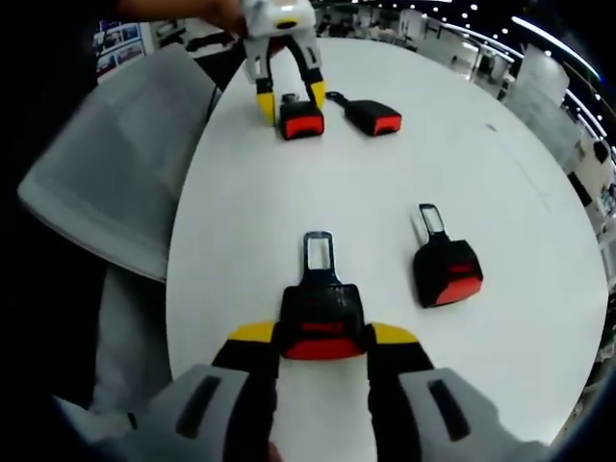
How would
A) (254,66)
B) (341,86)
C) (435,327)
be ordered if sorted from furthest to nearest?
(341,86) > (254,66) > (435,327)

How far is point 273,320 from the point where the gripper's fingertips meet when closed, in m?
0.032

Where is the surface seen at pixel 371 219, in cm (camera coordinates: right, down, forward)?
(4.7, -1.3, 16.7)

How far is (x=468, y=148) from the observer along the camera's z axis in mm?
233

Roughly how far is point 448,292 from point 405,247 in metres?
0.053

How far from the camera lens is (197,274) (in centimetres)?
14.4

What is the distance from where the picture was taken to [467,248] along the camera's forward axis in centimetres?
12.1

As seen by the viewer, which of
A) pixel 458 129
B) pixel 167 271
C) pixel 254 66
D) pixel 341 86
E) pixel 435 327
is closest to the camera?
pixel 435 327

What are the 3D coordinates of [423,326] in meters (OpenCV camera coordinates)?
(0.080, 0.066, 0.123)

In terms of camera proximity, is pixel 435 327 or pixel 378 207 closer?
pixel 435 327

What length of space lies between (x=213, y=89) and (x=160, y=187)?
308 mm

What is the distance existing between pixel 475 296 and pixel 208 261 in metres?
0.229

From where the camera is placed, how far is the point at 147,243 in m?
0.146

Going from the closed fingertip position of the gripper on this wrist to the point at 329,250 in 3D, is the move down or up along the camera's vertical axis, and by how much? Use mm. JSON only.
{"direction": "up", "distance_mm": 51}

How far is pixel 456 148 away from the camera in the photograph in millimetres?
229

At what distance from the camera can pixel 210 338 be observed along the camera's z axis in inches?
4.73

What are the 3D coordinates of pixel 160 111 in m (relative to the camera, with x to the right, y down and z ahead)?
(-0.213, -0.172, 0.179)

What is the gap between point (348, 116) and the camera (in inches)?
9.72

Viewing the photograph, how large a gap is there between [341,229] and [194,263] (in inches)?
4.94

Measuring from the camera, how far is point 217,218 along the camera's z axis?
0.558 ft

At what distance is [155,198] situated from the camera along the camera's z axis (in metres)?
0.170

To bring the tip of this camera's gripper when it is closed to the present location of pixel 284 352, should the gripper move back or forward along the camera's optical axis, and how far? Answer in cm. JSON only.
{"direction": "back", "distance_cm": 2.3}

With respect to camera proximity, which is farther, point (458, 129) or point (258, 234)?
point (458, 129)

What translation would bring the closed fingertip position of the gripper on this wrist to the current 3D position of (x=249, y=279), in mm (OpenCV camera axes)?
(-52, -29, 17)

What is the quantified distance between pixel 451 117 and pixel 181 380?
0.492m

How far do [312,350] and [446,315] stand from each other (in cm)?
10.6
